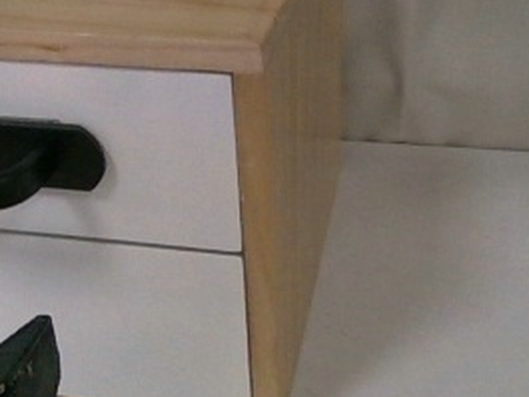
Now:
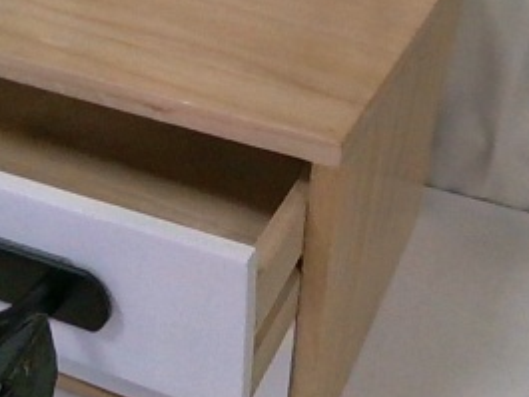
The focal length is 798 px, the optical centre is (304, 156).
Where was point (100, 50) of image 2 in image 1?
out of view
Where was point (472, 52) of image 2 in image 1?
out of view
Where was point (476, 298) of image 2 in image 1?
[415, 233]
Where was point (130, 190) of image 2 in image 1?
hidden
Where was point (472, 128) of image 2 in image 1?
[377, 69]
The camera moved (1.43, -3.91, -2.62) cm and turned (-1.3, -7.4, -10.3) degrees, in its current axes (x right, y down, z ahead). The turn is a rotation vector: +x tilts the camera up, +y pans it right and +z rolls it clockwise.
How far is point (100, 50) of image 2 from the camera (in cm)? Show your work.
Match in image 1: out of view, so can't triangulate
Depth by eye ≈ 35.1 cm
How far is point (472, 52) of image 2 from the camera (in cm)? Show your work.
Match in image 1: out of view, so can't triangulate
Depth by eye ≈ 56.3 cm
